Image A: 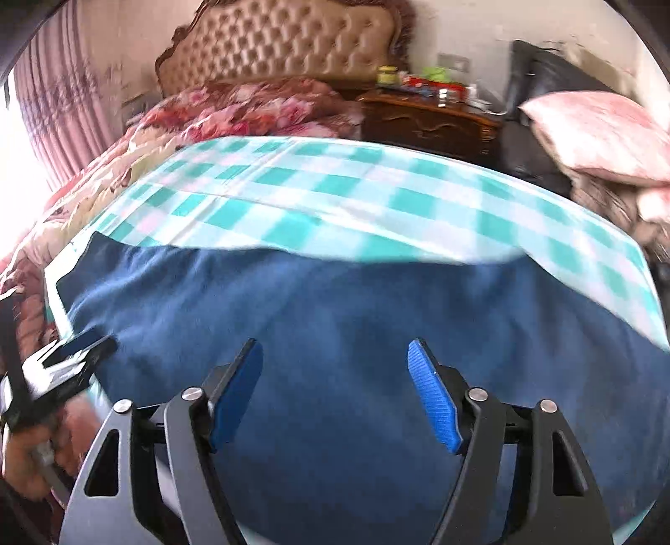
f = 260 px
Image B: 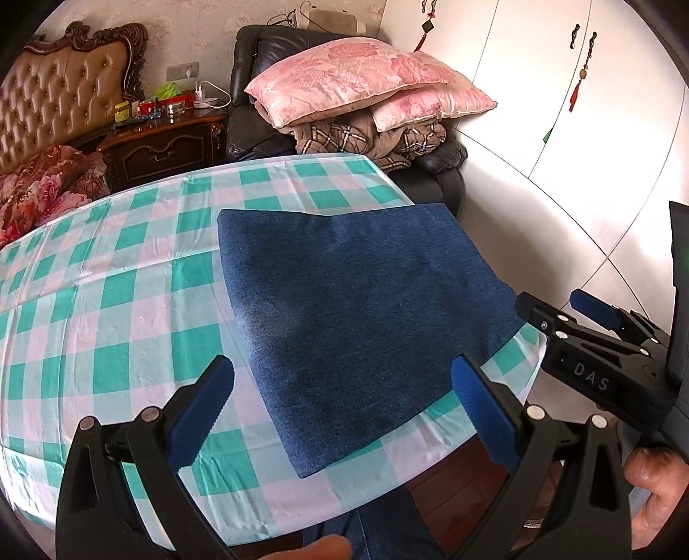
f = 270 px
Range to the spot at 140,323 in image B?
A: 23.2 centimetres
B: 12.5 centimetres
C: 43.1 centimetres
A

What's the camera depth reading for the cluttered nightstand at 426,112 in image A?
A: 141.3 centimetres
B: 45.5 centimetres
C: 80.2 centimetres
C

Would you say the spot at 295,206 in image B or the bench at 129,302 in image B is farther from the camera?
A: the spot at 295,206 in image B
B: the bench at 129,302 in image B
A

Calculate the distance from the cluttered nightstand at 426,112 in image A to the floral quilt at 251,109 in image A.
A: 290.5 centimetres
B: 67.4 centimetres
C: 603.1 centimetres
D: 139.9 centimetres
B

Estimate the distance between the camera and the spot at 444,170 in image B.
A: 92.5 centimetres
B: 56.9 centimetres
A

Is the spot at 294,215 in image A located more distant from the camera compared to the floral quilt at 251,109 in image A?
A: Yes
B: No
B

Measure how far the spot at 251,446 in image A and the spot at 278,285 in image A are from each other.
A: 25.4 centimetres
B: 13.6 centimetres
B

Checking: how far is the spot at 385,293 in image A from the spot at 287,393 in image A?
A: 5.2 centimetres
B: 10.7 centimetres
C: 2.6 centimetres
B

